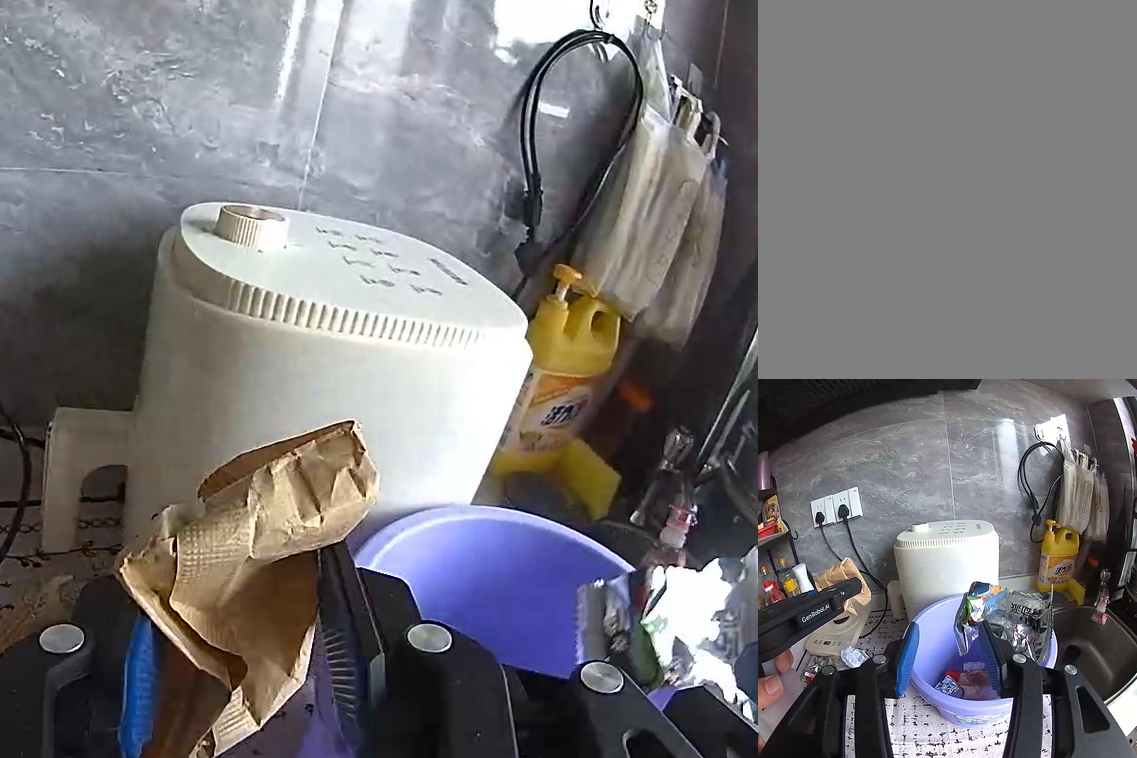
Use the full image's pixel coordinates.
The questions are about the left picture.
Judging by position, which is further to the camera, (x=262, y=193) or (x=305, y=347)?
(x=262, y=193)

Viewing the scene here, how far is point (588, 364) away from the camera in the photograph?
2.043ft

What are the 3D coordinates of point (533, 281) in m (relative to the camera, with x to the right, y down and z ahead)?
(0.169, -0.101, 0.601)

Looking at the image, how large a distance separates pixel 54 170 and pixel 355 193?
0.779ft

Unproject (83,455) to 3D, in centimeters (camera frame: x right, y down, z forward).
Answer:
(-17.6, 4.6, 31.3)

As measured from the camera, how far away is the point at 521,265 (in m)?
0.566

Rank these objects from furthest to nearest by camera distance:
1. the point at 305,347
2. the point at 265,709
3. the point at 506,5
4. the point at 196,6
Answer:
the point at 506,5 → the point at 196,6 → the point at 305,347 → the point at 265,709

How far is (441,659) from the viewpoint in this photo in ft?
0.248

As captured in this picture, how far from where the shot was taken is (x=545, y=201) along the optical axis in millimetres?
576

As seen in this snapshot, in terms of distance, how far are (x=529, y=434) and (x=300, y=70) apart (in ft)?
1.437

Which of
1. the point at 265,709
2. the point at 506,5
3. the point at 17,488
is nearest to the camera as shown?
the point at 265,709

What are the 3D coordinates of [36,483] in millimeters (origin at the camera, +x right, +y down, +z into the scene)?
(-272, 86, 402)

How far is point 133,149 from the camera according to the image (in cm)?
34.9

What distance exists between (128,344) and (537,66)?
1.499 feet

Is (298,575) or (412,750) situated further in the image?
(298,575)

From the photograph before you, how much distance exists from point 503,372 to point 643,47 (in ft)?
1.733

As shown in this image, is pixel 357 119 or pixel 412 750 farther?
pixel 357 119

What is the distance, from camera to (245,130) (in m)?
0.385

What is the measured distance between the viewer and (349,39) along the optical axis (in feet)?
1.284

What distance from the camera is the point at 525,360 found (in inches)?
11.88

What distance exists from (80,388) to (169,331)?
211 millimetres

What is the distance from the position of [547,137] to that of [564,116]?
1.39 inches

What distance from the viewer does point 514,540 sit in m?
0.300
